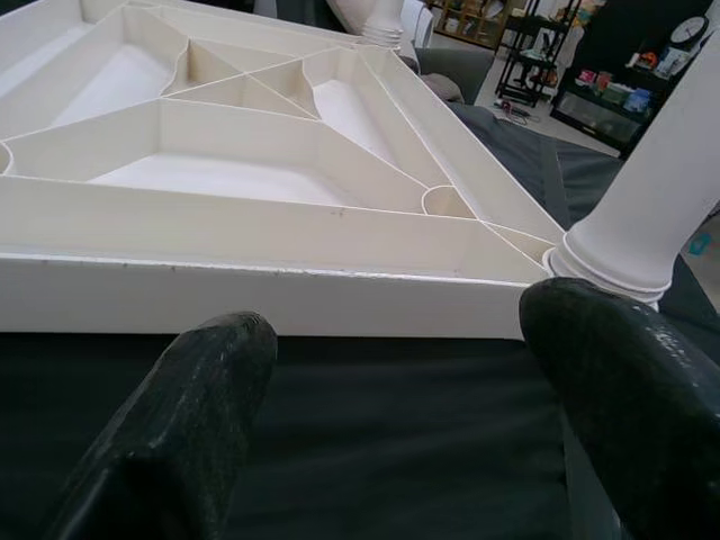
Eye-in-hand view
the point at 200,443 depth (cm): 6.3
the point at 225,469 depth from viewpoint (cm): 7.0
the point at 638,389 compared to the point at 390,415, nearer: point at 638,389
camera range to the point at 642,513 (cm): 6.3
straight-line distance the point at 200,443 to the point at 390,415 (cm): 10.4
